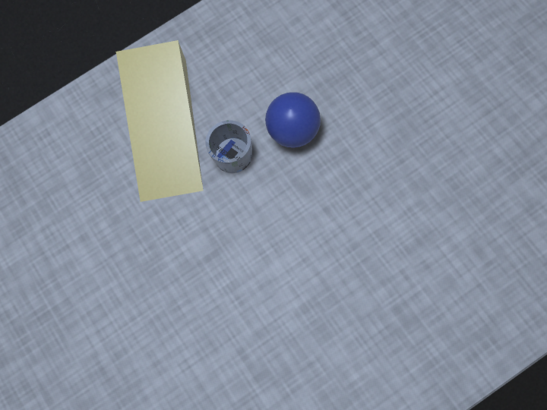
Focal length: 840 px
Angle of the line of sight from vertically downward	20 degrees
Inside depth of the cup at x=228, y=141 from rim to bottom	3.8 centimetres
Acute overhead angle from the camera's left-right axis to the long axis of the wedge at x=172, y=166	81 degrees
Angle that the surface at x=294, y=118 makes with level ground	24 degrees
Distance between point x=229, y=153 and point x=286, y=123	9.5 centimetres
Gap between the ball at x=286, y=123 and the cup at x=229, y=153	2.2 centimetres
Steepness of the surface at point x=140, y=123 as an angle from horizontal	15 degrees
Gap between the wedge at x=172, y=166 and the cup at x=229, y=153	1.8 centimetres
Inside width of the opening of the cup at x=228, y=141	4.6 centimetres
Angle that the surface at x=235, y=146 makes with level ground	0 degrees
